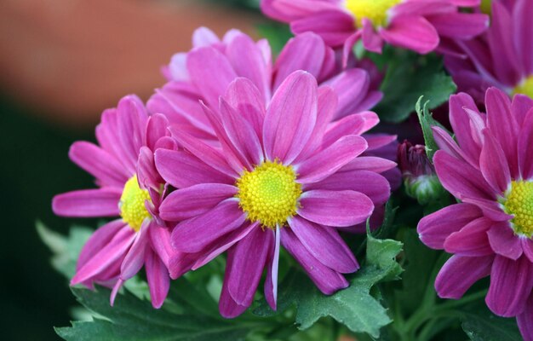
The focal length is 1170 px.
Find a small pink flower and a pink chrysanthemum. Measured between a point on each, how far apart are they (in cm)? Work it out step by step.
Small pink flower: pixel (272, 187), depth ≈ 27.9 cm
Pink chrysanthemum: pixel (266, 78), depth ≈ 29.6 cm
Difference across the image ≈ 2.7 cm
Depth difference = 29.6 - 27.9 = 1.7 cm
Total distance = √(difference across the image² + depth difference²) = √(2.7² + 1.7²) = 3.2 cm
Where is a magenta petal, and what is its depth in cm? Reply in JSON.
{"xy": [290, 118], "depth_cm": 27.2}
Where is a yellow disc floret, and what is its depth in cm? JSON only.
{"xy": [269, 193], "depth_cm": 27.7}
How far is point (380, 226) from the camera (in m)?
0.271
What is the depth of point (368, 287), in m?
0.260
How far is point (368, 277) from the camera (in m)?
0.262
